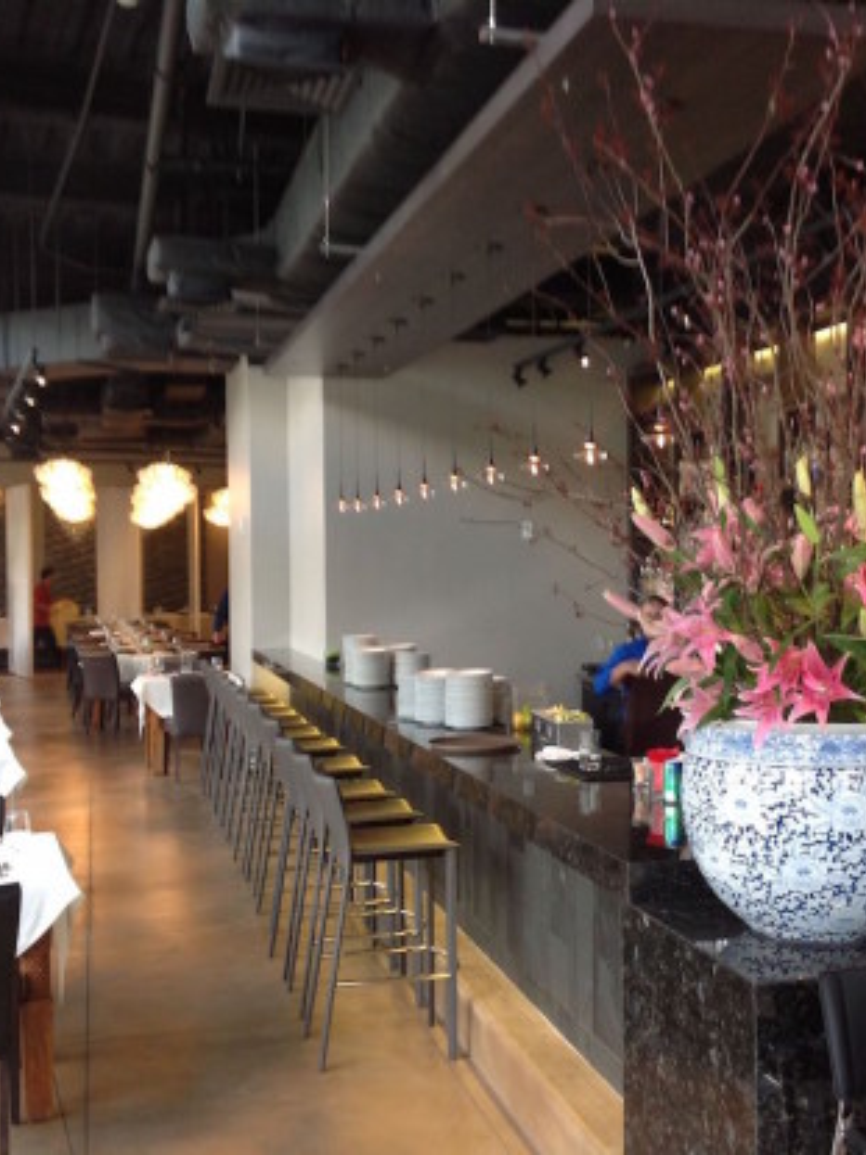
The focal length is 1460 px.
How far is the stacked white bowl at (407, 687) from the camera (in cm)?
666.8
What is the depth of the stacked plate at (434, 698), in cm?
610.9
